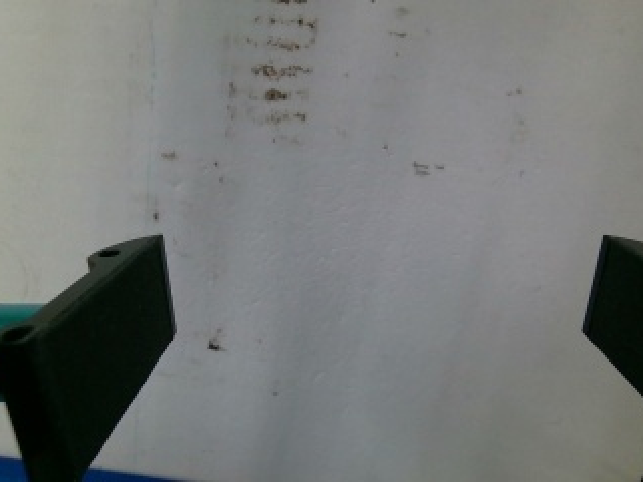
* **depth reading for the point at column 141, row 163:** 22 cm
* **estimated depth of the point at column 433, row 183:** 22 cm
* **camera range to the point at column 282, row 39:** 21 cm
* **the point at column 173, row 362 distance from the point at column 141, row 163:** 11 cm
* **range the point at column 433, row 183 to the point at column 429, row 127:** 3 cm
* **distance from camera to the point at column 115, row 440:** 25 cm
